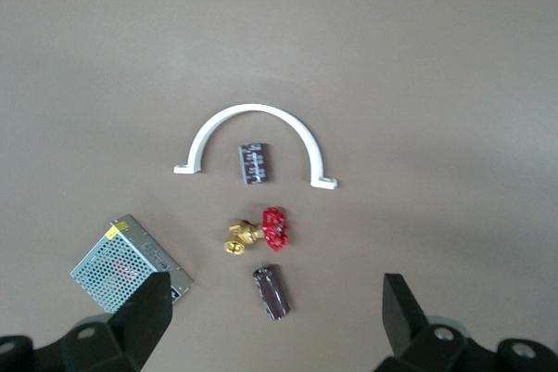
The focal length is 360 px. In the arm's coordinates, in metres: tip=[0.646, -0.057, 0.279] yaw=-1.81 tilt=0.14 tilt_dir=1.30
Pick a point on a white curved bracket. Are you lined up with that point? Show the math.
White curved bracket: pixel (320, 181)
Spot straight below the gripper: (324, 188)
Gap right in the picture: about -0.002 m
Gap up in the picture: about 0.012 m
Picture right, in the arm's axes = (cos(yaw), sin(yaw)) = (cos(-1.81), sin(-1.81)) = (-0.237, -0.972)
Picture up, in the arm's axes = (-sin(yaw), cos(yaw)) = (0.972, -0.237)
Move = gap right * picture right + gap up * picture up = -0.002 * (-0.237, -0.972) + 0.012 * (0.972, -0.237) = (0.012, -0.001) m
Goal = tip + move = (0.646, -0.057) + (0.012, -0.001) = (0.658, -0.058) m
Length of the move = sqrt(0.012^2 + (-0.001)^2) = 0.012 m
Lined up (within 0.02 m)? 0.012 < 0.02, so yes
